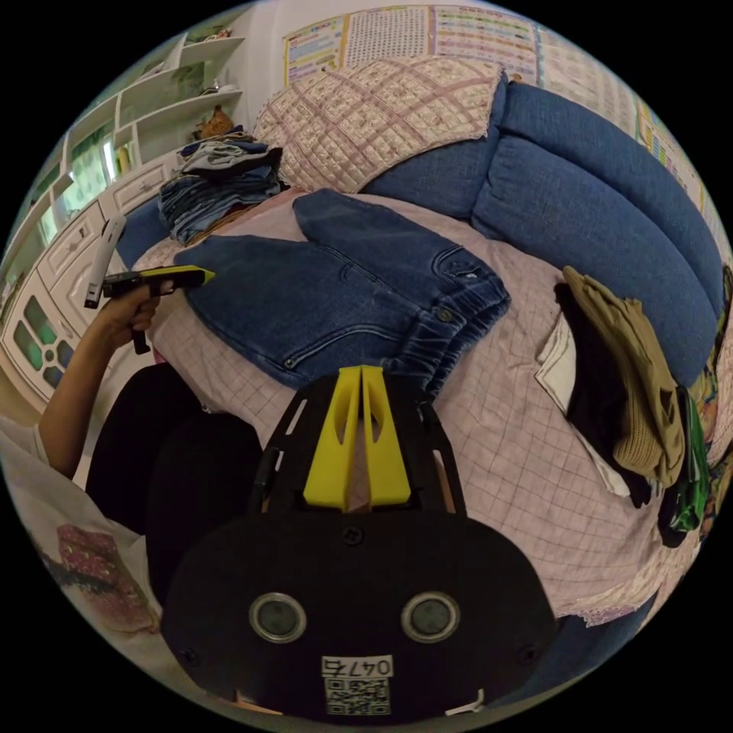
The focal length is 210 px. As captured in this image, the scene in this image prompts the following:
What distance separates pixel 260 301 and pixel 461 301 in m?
0.436

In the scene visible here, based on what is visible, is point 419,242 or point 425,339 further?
point 419,242

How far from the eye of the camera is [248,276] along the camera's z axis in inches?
19.17

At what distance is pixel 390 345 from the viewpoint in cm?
37.8

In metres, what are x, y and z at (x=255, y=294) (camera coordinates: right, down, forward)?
(-0.267, -0.183, 0.444)

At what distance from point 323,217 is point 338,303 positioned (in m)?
0.466

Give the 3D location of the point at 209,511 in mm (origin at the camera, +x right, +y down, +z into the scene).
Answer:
(-238, 208, 224)

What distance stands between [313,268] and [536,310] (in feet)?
2.014

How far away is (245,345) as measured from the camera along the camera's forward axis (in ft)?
1.154

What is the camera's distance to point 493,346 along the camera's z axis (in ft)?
1.299

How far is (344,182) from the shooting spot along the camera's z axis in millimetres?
845

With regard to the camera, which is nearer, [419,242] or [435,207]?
[419,242]

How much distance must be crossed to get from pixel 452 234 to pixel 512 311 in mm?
445

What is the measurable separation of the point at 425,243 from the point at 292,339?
17.91 inches

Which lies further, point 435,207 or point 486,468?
point 435,207

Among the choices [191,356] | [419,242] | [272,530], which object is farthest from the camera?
[419,242]

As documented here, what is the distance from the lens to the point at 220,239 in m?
0.652

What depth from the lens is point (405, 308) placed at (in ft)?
1.346

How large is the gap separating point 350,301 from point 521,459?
1.433 ft

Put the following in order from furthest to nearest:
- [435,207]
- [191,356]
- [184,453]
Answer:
[435,207] > [191,356] > [184,453]

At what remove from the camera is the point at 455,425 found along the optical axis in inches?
12.10

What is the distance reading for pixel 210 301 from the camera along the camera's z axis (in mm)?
438

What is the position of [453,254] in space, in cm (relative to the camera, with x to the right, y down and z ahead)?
(23.2, -32.0, 50.6)
